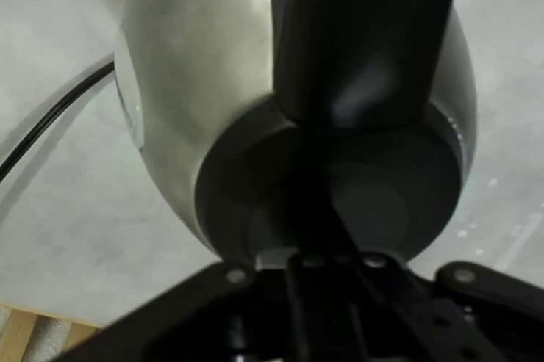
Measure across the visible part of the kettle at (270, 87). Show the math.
Real size ≈ 12.9 cm
Edge pixels: (118, 87), (473, 87)
Size in pixels = 473 - 118 = 355 px
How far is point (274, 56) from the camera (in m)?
0.147
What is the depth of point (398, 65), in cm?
13.7
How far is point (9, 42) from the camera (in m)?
0.359
